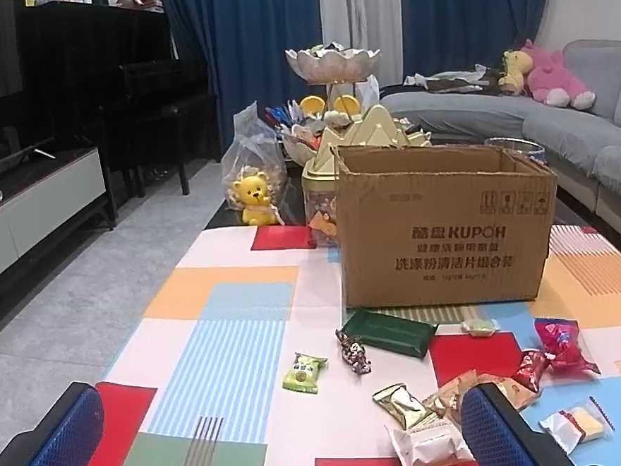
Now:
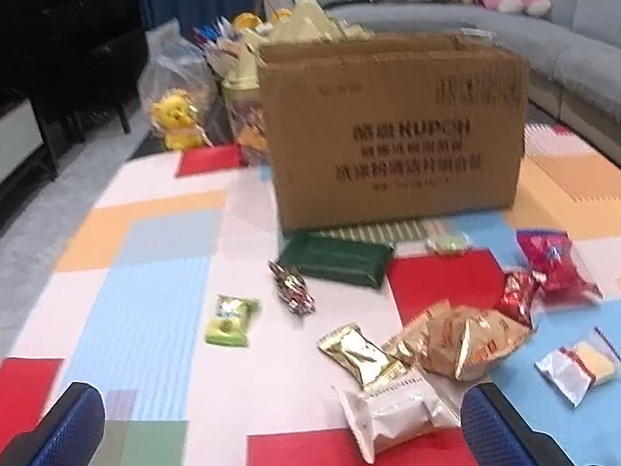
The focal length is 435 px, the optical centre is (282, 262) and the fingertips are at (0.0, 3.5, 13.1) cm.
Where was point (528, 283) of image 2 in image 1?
[540, 360]
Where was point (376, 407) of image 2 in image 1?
[416, 439]
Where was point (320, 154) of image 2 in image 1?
[384, 248]
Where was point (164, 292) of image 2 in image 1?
[247, 345]
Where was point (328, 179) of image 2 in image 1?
[389, 269]
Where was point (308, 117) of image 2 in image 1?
[378, 218]
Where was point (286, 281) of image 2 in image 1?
[350, 346]
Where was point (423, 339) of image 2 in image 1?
[454, 396]
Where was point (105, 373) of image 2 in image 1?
[197, 403]
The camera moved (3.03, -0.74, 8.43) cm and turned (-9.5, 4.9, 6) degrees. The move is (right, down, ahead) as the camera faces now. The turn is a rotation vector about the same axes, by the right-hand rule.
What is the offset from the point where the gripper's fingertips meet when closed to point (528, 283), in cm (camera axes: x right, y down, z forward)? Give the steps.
In image 1: (540, 360)
Lens distortion: too large to triangulate
Depth ≈ 28.0 cm
Right of the camera ≈ 18.0 cm
Down from the camera ≈ 1.5 cm
From the fingertips = (right, down, depth) - fingertips = (18.0, 1.5, 28.0) - (0.0, 3.5, 13.1) = (18.0, -2.0, 14.9) cm
Between the fingers? no
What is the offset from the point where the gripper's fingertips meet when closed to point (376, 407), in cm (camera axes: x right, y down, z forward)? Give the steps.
In image 1: (416, 439)
Lens distortion: too large to triangulate
Depth ≈ 20.9 cm
Right of the camera ≈ 4.8 cm
Down from the camera ≈ 7.4 cm
From the fingertips = (right, down, depth) - fingertips = (4.8, 7.4, 20.9) - (0.0, 3.5, 13.1) = (4.8, 3.9, 7.8) cm
Between the fingers? no
